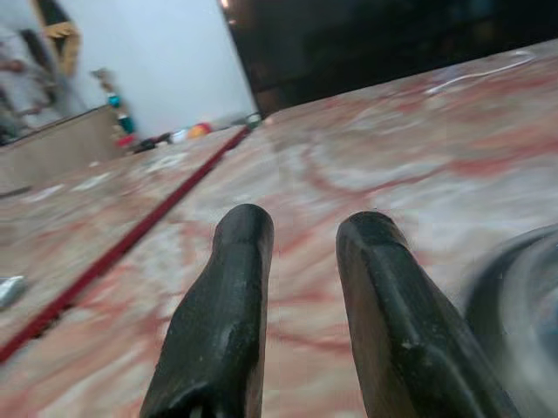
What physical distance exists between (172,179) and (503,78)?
2.157 ft

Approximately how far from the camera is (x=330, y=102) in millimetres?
844

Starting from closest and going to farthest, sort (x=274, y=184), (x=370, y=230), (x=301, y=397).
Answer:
(x=370, y=230) < (x=301, y=397) < (x=274, y=184)

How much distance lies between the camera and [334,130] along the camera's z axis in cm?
64.4

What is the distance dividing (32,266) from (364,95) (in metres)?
0.730

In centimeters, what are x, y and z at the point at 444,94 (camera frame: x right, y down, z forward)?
(29.2, -20.0, 61.3)

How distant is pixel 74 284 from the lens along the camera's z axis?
48.9 centimetres

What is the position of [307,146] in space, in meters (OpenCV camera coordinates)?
(0.051, -0.107, 0.613)

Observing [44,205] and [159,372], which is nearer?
[159,372]

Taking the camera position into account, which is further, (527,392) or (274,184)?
(274,184)

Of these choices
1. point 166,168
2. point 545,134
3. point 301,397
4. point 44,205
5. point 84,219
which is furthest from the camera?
point 44,205

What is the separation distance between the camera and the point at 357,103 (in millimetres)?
756

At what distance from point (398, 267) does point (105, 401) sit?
0.905ft

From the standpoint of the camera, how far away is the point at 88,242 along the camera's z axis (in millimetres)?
604

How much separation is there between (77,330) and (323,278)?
0.260 m

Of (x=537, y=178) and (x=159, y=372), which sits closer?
(x=159, y=372)

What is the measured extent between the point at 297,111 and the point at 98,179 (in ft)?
2.074

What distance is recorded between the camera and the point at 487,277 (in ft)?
0.605

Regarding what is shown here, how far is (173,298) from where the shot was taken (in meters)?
0.349

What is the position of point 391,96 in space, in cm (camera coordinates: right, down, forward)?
(23.2, -22.8, 71.2)

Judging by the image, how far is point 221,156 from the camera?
2.839 ft

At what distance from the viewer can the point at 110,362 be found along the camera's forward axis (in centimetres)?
29.8

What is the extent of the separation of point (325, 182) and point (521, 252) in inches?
11.47
